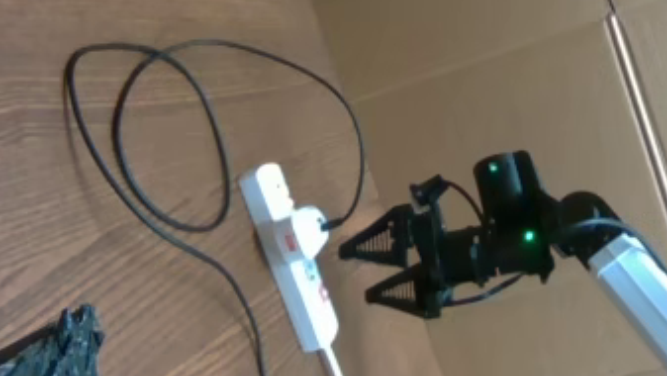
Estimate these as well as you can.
For my depth test, please say which of point (x=642, y=6) and point (x=400, y=283) is the farther object.
Answer:
point (x=642, y=6)
Between point (x=416, y=107) and point (x=624, y=349), how far is it? I need it in centimetres. A rough figure will do.
Answer:
about 51 centimetres
point (x=250, y=50) or point (x=533, y=72) nearer to camera
Answer:
point (x=250, y=50)
So how far away from us is point (x=220, y=240) in this picture? I need it in centimetres. A rough figure will do.
Answer:
about 64 centimetres
dist point (x=533, y=72) to point (x=400, y=283)? I need it in centimetres. A rough figure will do.
Answer:
about 43 centimetres
What is the depth value of point (x=624, y=349)? I need it in centimetres. A rough figure will do.
Answer:
about 101 centimetres
How far is point (x=416, y=107) from me, looking through this camera? I need it in centimetres. A rough figure will do.
Answer:
about 104 centimetres
How far is point (x=250, y=50) from point (x=220, y=240)? I need it in centimetres. A rough figure will do.
Answer:
about 27 centimetres
